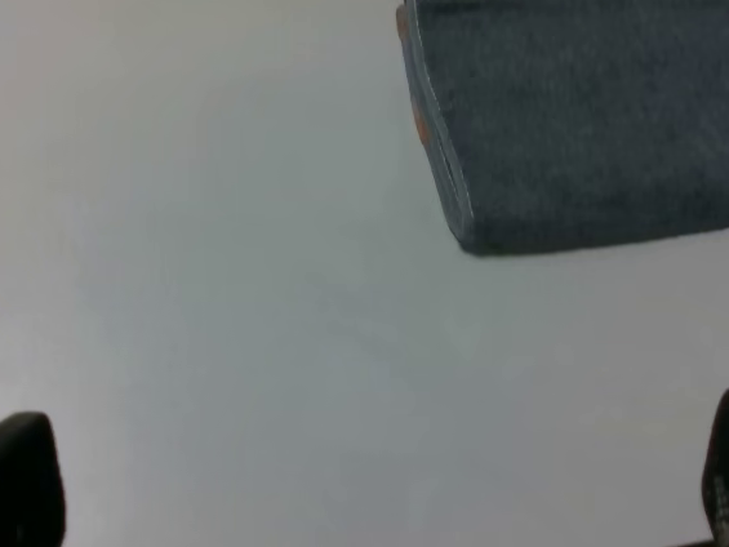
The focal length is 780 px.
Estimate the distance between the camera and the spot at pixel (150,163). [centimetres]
Close to 38.0 cm.

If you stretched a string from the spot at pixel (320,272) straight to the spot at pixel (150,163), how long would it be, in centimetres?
About 9.9 cm.

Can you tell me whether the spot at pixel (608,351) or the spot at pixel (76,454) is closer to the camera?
Should be the spot at pixel (76,454).

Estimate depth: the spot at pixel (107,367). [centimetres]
33.2 cm, roughly.

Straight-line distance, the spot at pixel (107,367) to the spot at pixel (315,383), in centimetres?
My estimate is 8.9 cm.

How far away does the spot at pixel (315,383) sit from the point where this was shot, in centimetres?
Roughly 35.0 cm from the viewpoint.

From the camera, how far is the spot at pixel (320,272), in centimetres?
It's 37.3 cm away.

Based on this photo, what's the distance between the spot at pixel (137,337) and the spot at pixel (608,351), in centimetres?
approx 22.0 cm

